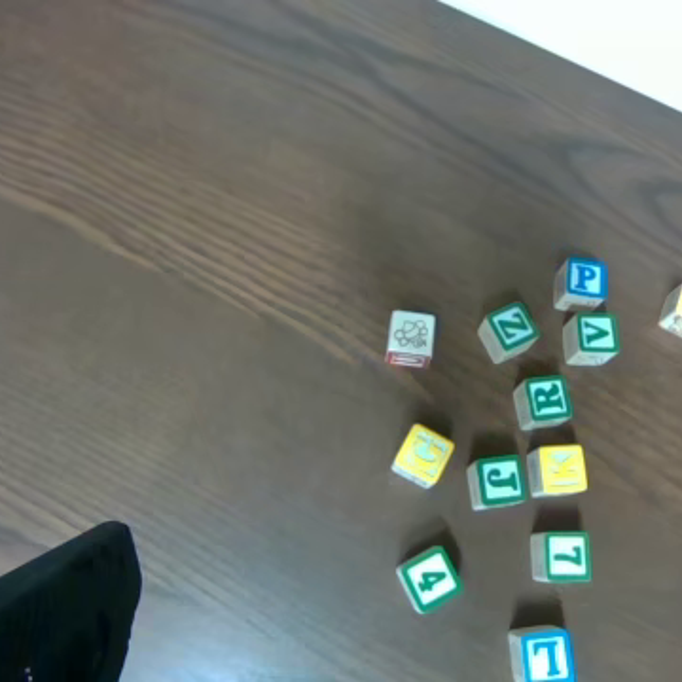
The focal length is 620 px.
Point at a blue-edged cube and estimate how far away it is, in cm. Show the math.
Position in the image: (542, 650)
Edges: (510, 653), (571, 653)
Span in the image = 571 - 510 = 61 px
Physical span ≈ 3.6 cm
Distance = focal length · physical span / span in the image = 620 · 3.6 / 61 = 36.6 cm
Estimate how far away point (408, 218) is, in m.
0.49
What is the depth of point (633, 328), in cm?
48.2
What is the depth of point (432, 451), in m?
0.40
